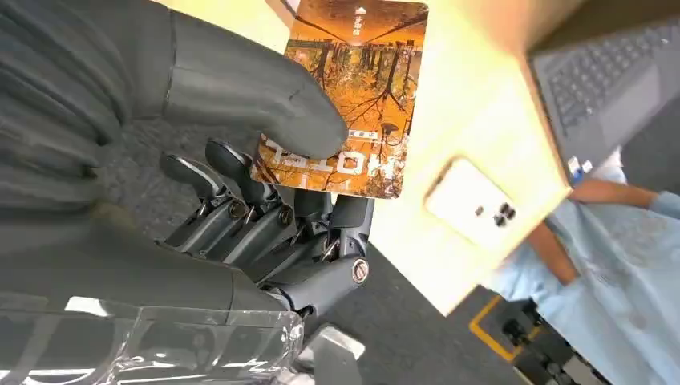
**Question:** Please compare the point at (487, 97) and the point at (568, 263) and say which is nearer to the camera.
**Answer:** point at (487, 97)

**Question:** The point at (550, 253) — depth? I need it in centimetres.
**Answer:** 78.3

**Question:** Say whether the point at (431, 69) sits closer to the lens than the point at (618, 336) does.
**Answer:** yep

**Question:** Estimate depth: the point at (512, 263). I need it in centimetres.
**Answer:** 85.9

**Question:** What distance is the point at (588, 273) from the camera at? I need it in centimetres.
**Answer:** 71.7

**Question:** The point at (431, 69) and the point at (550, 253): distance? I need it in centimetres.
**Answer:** 61.1

